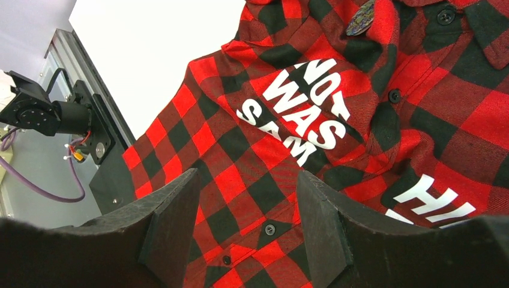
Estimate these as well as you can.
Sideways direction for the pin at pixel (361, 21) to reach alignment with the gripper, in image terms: left.
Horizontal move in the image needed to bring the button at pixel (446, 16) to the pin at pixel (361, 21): left.
